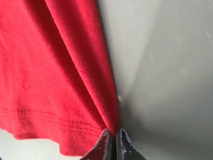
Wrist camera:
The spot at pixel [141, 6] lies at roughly 119 mm from the camera.
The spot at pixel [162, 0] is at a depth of 110 mm.
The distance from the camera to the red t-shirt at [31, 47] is 190 mm.
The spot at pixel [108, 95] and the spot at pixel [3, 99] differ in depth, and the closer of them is the spot at pixel [108, 95].
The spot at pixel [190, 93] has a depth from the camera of 110 mm.
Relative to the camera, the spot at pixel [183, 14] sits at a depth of 105 mm.
